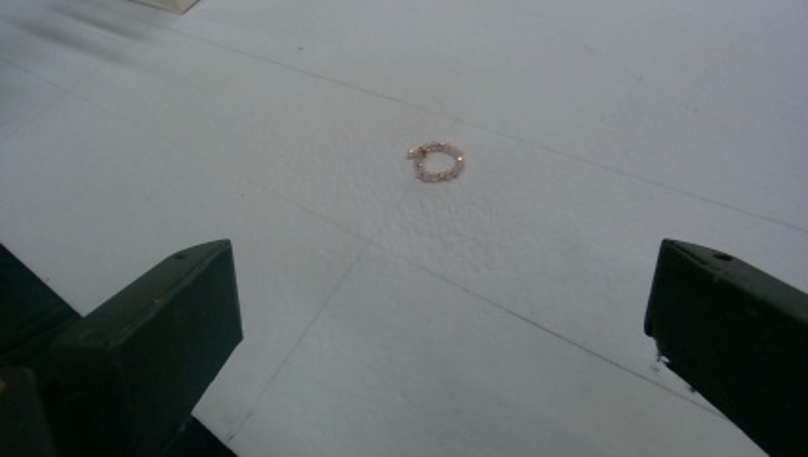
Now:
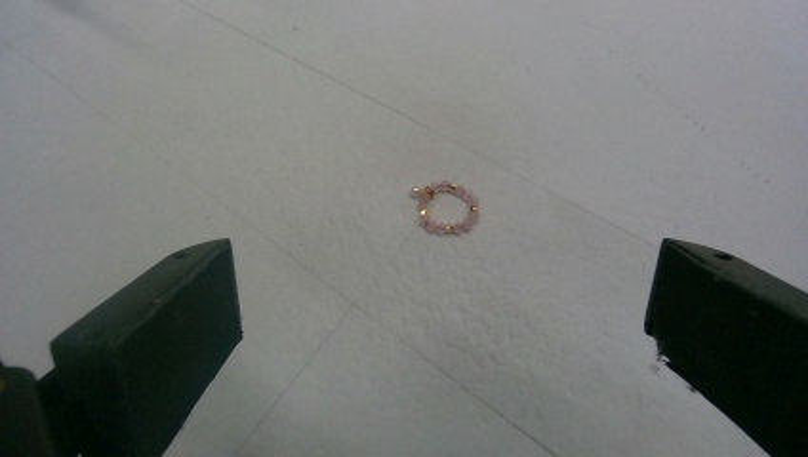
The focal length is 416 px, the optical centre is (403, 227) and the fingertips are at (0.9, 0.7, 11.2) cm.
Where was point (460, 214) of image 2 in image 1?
[448, 164]
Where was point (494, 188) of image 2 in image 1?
[475, 143]
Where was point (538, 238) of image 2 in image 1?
[514, 175]
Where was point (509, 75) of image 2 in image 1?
[479, 59]
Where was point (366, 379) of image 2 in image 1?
[385, 295]
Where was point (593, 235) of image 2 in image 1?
[558, 166]
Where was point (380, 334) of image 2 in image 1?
[392, 260]
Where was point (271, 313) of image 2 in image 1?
[302, 257]
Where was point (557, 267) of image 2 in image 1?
[532, 193]
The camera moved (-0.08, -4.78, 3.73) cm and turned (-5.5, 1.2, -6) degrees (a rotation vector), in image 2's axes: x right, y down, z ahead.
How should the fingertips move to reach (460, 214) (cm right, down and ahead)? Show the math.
In image 1: (448, 164)
Lens distortion: small
Without the rotation = (448, 164) rotated by (5.5, -1.2, 6) degrees = (449, 127)
Shift in y = 127 - 214 = -87 px
Pixels from centre = 127 - 227 = -100 px
Depth = (focal length × move down - pixels from centre × move ahead) / shift = (416 × (-4.78) - (-100) × 3.73) / (-87) = (-1988.48 - (-373)) / (-87) = -1615.48 / (-87) = 18.6 cm
Right of the camera = (x - centre x) × depth / focal length = (460 - 403) × 18.6 / 416 = 2.5 cm
Down from the camera = (y - centre y) × depth / focal length = (214 - 227) × 18.6 / 416 = -0.6 cm
Offset = (right, down, depth) - fingertips = (2.5, -0.6, 18.6) - (0.9, 0.7, 11.2) = (1.6, -1.3, 7.4) cm
Between the fingers? no
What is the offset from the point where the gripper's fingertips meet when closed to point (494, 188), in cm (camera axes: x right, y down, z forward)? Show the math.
In image 1: (475, 143)
Lens distortion: small
Without the rotation = (475, 143) rotated by (5.5, -1.2, 6) degrees = (478, 109)
Shift in y = 109 - 188 = -79 px
Pixels from centre = 109 - 227 = -118 px
Depth = (focal length × move down - pixels from centre × move ahead) / shift = (416 × (-4.78) - (-118) × 3.73) / (-79) = (-1988.48 - (-440.14)) / (-79) = -1548.34 / (-79) = 19.6 cm
Right of the camera = (x - centre x) × depth / focal length = (494 - 403) × 19.6 / 416 = 4.3 cm
Down from the camera = (y - centre y) × depth / focal length = (188 - 227) × 19.6 / 416 = -1.8 cm
Offset = (right, down, depth) - fingertips = (4.3, -1.8, 19.6) - (0.9, 0.7, 11.2) = (3.4, -2.5, 8.4) cm
Between the fingers? no
